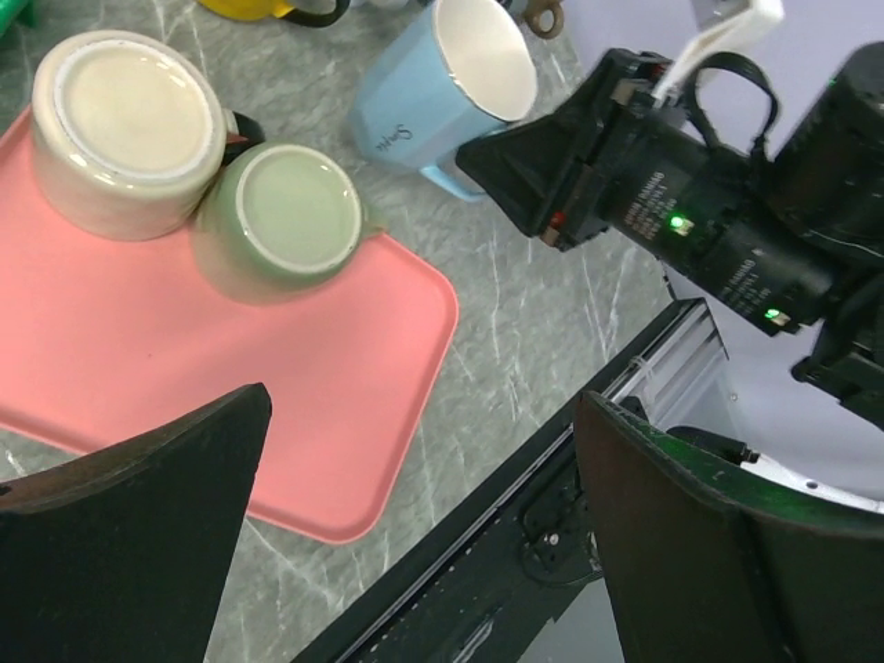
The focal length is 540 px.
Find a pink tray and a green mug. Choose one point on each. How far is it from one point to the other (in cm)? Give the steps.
Pink tray: pixel (118, 341), depth ≈ 31.9 cm
Green mug: pixel (283, 221), depth ≈ 29.1 cm
Difference in the image plane ≈ 12.6 cm
Depth difference = 31.9 - 29.1 = 2.8 cm
Total distance = √(difference in the image plane² + depth difference²) = √(12.6² + 2.8²) = 12.9 cm
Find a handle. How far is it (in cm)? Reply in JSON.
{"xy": [434, 173], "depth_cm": 36.7}
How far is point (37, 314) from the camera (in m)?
0.30
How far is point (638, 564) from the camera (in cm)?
10.0
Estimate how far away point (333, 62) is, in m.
0.42
